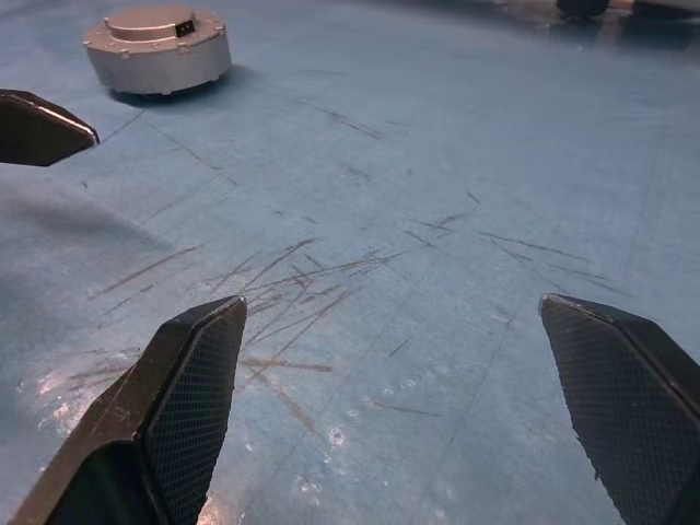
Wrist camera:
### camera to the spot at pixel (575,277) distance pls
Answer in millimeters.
I'd say 178 mm.

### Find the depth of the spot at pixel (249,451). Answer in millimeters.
About 128 mm.

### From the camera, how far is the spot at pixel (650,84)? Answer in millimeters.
Looks like 316 mm.

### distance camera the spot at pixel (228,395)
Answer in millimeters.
91 mm.

